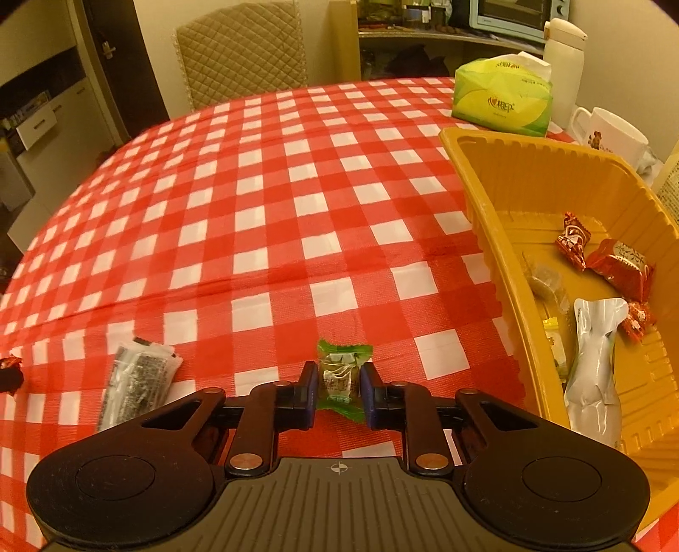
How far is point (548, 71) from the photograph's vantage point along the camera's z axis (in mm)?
265

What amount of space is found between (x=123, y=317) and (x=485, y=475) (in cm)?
25.8

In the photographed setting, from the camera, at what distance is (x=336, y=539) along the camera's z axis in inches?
1.49

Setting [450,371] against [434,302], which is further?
[434,302]

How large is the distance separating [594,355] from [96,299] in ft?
1.262

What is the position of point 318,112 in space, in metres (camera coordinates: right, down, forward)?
(-0.029, -0.259, 0.400)

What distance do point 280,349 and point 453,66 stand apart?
139.3 centimetres

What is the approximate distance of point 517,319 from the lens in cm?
12.0

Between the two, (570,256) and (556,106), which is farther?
(556,106)

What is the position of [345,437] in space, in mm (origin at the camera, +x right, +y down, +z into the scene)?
(3, 76, 157)

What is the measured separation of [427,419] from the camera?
0.073 m

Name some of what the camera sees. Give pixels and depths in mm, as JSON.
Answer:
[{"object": "dark packet", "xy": [136, 377], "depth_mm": 162}, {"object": "green candy", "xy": [341, 374], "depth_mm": 128}]

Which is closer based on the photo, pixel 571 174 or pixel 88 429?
pixel 88 429

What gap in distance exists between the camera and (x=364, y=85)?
469 mm

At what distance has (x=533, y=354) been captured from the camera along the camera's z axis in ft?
0.355

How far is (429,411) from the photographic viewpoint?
0.255 ft

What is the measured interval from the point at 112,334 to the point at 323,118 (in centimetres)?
36.1

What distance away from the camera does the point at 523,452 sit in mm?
54
